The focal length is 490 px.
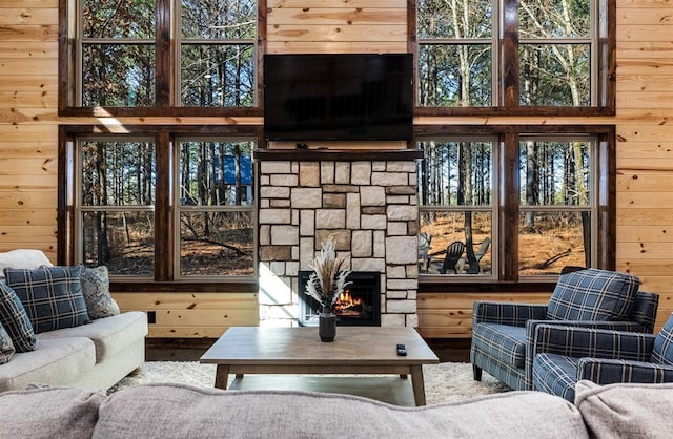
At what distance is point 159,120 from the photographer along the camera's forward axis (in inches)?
184

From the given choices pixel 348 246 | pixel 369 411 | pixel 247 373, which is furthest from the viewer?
pixel 348 246

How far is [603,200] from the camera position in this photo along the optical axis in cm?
470

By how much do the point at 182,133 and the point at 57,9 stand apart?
1.65 meters

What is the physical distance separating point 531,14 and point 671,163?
1954 mm

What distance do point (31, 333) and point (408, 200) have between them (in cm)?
303

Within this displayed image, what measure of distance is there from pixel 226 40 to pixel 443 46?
2147 millimetres

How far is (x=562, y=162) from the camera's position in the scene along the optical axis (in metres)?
4.86

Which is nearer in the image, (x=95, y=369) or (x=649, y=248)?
(x=95, y=369)

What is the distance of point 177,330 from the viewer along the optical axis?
4.59m

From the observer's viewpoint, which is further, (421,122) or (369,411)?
(421,122)

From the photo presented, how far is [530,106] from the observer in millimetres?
4707

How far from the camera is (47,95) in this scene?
4.66 metres

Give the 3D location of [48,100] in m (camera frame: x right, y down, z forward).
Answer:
(-2.73, -1.13, 4.66)

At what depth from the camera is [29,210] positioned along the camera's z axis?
466cm

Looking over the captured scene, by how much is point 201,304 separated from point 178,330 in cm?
32

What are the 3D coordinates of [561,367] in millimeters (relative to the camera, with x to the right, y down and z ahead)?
(1154, 760, 2523)

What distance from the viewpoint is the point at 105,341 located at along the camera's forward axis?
3188 millimetres

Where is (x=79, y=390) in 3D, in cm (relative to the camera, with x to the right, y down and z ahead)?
(-41, 28, 79)

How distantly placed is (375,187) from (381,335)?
164cm

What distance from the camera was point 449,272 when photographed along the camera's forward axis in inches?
188

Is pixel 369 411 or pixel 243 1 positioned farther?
pixel 243 1

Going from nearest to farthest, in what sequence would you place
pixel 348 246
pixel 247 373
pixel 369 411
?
pixel 369 411
pixel 247 373
pixel 348 246
